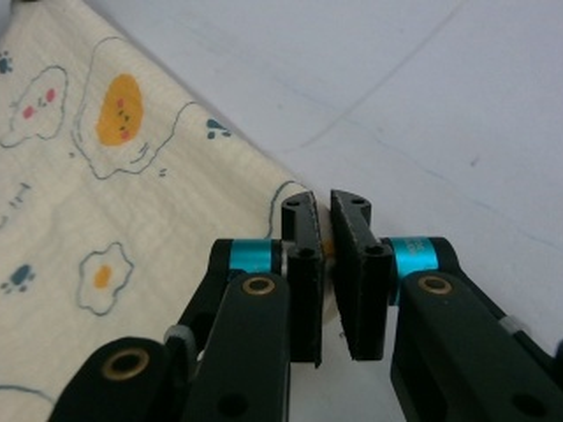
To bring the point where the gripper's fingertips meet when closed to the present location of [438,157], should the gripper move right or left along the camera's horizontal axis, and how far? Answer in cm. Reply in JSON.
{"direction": "right", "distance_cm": 4.8}

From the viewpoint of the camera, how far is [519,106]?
13.9 cm

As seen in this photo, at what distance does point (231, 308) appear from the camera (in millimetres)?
63

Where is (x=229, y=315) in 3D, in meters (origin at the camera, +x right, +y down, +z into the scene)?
(-0.008, 0.017, 0.061)

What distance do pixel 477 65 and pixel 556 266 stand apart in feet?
0.285

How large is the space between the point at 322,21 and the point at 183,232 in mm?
129

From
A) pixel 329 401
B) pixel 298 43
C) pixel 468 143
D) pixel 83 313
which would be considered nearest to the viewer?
pixel 329 401

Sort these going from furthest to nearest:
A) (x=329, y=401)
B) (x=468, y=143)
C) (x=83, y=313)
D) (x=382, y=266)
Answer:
(x=83, y=313) → (x=468, y=143) → (x=329, y=401) → (x=382, y=266)

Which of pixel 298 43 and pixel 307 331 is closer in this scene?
pixel 307 331

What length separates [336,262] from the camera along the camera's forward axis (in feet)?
0.314

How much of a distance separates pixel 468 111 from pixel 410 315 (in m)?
0.108

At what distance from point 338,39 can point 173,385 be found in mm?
177

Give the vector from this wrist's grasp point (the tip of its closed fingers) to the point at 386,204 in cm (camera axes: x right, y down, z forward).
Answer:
(2.8, -0.9, 2.4)

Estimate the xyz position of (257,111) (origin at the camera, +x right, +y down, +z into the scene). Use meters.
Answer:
(-0.011, -0.047, 0.179)

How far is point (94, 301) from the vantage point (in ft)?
0.533

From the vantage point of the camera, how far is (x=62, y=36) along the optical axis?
25.7 cm

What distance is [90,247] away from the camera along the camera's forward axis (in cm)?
17.9

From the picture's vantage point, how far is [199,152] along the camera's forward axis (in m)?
0.170

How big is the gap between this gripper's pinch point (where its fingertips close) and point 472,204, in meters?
0.057

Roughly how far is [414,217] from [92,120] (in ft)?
0.614

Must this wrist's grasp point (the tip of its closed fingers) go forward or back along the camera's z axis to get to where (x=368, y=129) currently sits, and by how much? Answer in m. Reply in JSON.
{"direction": "forward", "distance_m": 0.043}

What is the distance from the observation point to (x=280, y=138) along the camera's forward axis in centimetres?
16.7

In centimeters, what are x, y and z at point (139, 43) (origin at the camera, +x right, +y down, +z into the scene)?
(-9.0, -10.7, 24.3)

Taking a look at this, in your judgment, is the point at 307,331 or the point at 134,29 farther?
the point at 134,29

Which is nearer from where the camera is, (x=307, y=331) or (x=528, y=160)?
(x=307, y=331)

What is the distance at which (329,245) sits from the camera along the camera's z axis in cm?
10.0
